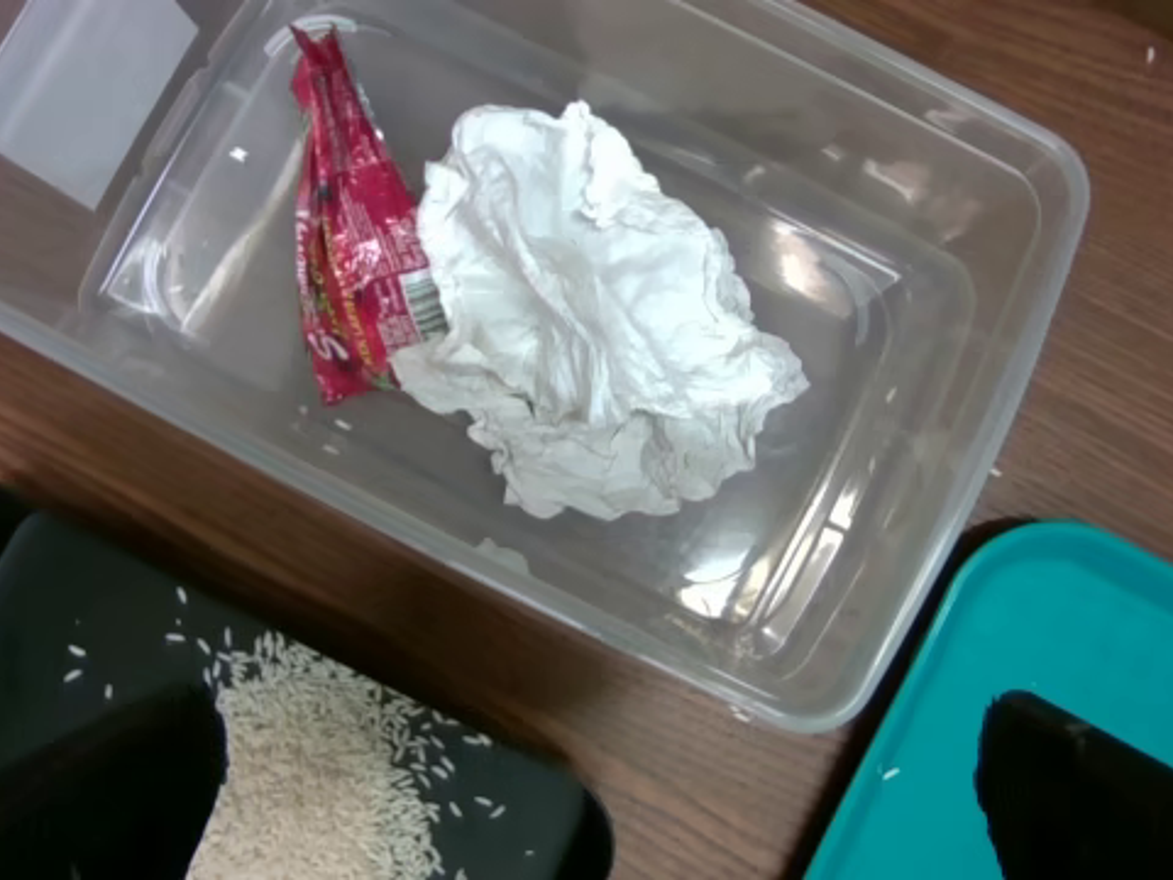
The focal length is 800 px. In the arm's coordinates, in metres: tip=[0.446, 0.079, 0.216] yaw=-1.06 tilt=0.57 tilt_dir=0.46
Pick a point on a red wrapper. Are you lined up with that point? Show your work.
Red wrapper: pixel (365, 282)
Going straight down, the gripper lands at: (580, 594)
Offset right in the image ≈ -0.082 m
Offset up in the image ≈ 0.116 m
Image right, in the arm's axes = (cos(yaw), sin(yaw)) = (cos(-1.06), sin(-1.06)) = (0.489, -0.872)
Image up, in the arm's axes = (-sin(yaw), cos(yaw)) = (0.872, 0.489)
Move = offset right × image right + offset up × image up = -0.082 × (0.489, -0.872) + 0.116 × (0.872, 0.489) = (0.061, 0.128) m
New position = tip + move = (0.446, 0.079) + (0.061, 0.128) = (0.507, 0.207) m
Distance to move = √(0.061² + 0.128²) = 0.142 m
Lined up (within 0.02 m)? 0.142 ≥ 0.02, so no
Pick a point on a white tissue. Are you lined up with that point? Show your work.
White tissue: pixel (614, 375)
Going straight down, the gripper lands at: (580, 594)
Offset right in the image ≈ 0.011 m
Offset up in the image ≈ 0.081 m
Image right, in the arm's axes = (cos(yaw), sin(yaw)) = (cos(-1.06), sin(-1.06)) = (0.489, -0.872)
Image up, in the arm's axes = (-sin(yaw), cos(yaw)) = (0.872, 0.489)
Move = offset right × image right + offset up × image up = 0.011 × (0.489, -0.872) + 0.081 × (0.872, 0.489) = (0.076, 0.030) m
New position = tip + move = (0.446, 0.079) + (0.076, 0.030) = (0.522, 0.109) m
Distance to move = √(0.076² + 0.030²) = 0.082 m
Lined up (within 0.02 m)? 0.082 ≥ 0.02, so no
